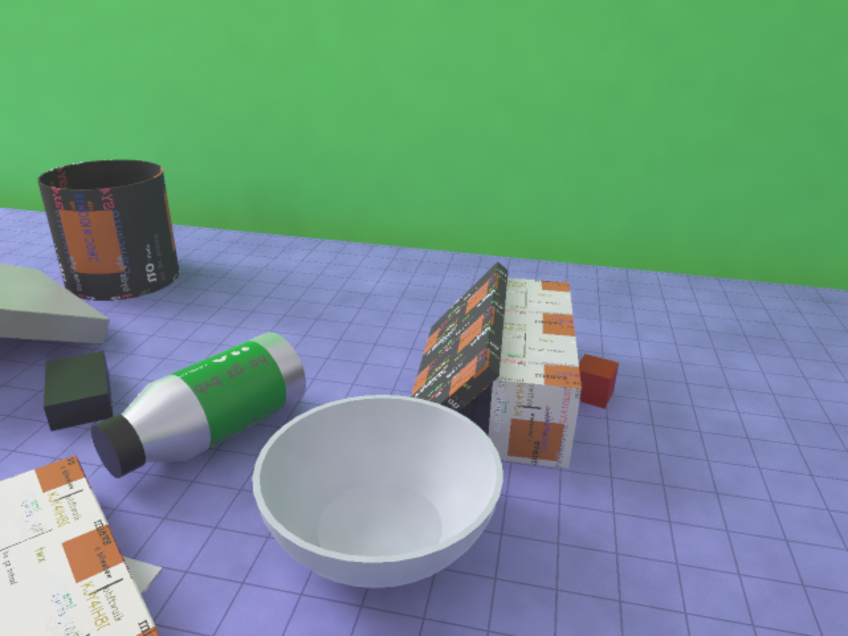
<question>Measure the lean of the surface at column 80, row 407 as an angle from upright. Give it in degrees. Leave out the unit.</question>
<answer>1</answer>
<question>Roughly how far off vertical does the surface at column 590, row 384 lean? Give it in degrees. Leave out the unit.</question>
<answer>0</answer>
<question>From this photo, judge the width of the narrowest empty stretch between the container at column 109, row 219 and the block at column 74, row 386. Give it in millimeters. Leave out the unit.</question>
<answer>118</answer>
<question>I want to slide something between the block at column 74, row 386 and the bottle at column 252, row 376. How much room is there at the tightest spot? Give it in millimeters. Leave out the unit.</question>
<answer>37</answer>
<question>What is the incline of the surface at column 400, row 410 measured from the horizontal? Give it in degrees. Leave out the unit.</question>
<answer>79</answer>
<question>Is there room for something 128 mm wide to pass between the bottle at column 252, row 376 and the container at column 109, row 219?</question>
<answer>Yes</answer>
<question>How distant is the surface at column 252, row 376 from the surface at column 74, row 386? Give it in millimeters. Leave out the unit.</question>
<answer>118</answer>
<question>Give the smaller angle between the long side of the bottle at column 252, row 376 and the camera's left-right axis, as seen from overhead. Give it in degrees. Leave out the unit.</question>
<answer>49</answer>
